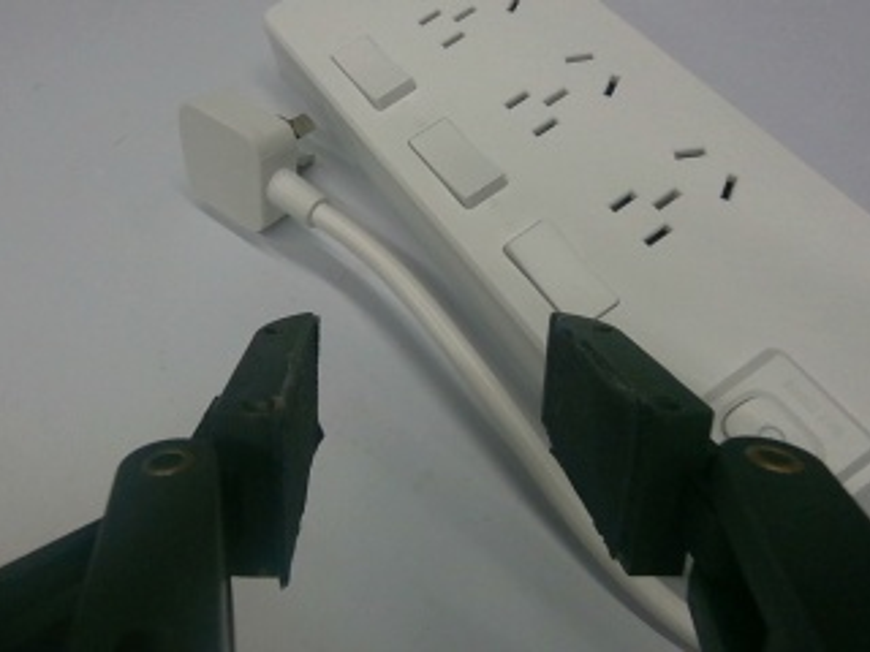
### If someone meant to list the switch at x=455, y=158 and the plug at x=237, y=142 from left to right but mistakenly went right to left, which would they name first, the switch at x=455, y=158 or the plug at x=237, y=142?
The switch.

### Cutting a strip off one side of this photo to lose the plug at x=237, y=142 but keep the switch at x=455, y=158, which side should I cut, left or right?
Left.

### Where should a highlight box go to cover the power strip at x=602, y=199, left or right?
Right.

